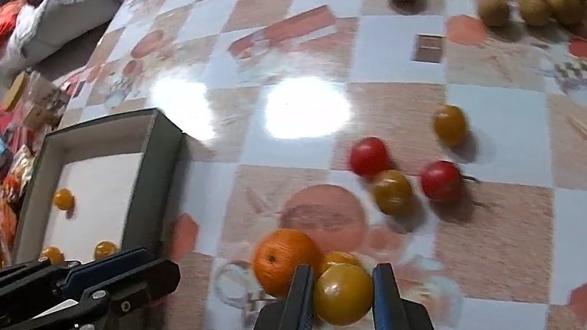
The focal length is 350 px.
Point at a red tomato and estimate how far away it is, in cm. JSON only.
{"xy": [369, 157], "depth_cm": 18.4}
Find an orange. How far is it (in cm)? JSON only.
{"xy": [282, 250], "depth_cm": 16.7}
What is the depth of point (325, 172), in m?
0.208
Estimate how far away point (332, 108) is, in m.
0.221
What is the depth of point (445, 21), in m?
0.221
